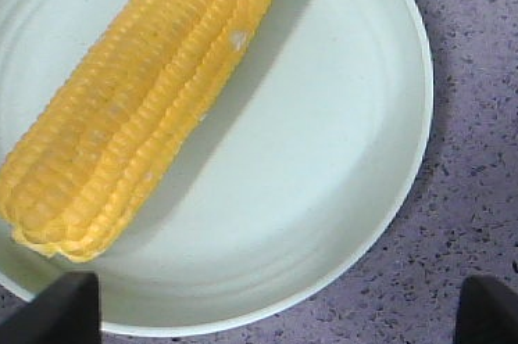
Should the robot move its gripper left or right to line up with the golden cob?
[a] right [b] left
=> b
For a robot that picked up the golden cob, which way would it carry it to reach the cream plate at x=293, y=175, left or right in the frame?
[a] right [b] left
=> a
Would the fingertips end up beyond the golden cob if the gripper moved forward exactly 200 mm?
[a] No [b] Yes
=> b
